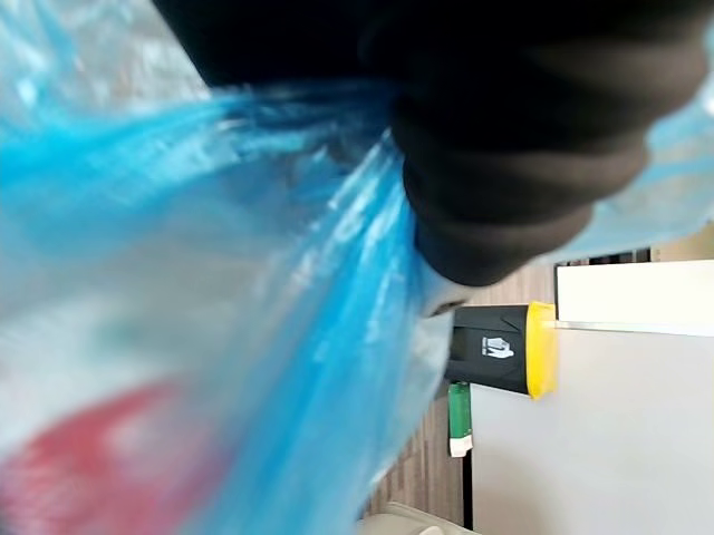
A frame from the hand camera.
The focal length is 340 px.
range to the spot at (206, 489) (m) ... 0.11
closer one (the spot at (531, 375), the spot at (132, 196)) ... spot at (132, 196)
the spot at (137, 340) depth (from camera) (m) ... 0.13
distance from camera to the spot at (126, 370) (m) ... 0.13
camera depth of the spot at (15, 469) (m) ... 0.12
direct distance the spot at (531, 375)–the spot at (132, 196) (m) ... 1.24
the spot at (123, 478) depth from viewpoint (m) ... 0.11
